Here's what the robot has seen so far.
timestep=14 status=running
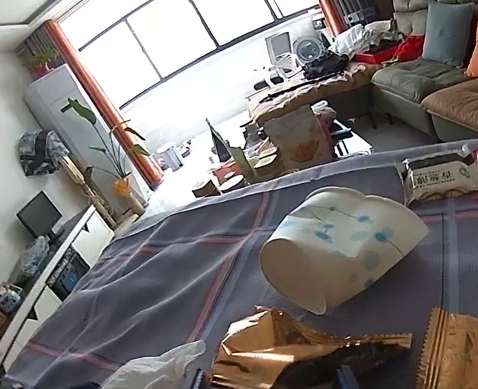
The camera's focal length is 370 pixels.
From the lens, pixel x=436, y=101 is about 130.2 cm away.
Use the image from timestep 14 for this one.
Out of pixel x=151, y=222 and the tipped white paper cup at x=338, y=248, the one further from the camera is pixel x=151, y=222.
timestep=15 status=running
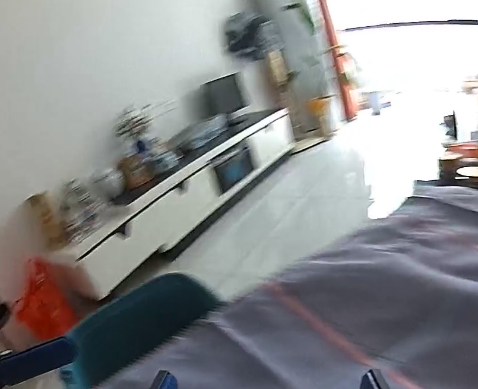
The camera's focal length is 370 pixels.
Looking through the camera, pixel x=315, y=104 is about 313.3 cm away.
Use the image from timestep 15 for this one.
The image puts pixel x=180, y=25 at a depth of 246.2 cm.
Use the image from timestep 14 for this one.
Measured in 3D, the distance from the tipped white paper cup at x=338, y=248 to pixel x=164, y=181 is 377.9 cm.
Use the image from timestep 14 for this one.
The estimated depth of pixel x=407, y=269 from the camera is 19.2 cm.
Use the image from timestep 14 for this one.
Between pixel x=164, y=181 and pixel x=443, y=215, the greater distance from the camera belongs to pixel x=164, y=181.
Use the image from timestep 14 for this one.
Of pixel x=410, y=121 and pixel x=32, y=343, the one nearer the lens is pixel x=32, y=343.
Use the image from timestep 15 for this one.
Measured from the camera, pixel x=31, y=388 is 124.4 cm away.
